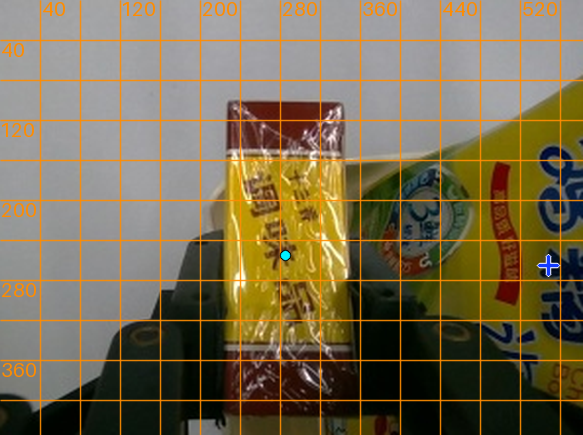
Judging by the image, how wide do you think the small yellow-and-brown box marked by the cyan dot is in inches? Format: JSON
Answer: {"result_in": 1.0}
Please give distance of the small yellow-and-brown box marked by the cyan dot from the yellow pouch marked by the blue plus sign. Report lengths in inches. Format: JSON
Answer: {"result_in": 2.1}
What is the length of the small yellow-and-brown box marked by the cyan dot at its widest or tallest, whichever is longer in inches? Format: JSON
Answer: {"result_in": 2.5}
